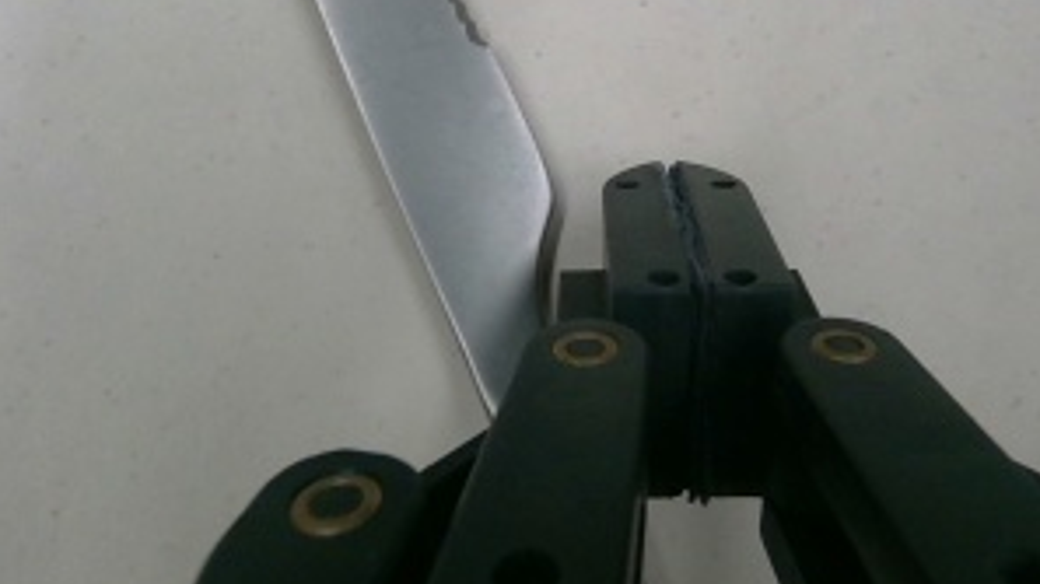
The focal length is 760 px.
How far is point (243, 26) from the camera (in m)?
0.105
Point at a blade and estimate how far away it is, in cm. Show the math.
Location: (442, 113)
Edge pixels: (370, 126), (498, 71)
Size in pixels = √((498 - 370)² + (126 - 71)²) = 139 px
True size ≈ 2.0 cm
Depth = focal length · true size / size in pixels = 760 · 2.0 / 139 = 10.9 cm
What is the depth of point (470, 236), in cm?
10.7
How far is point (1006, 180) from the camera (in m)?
0.120
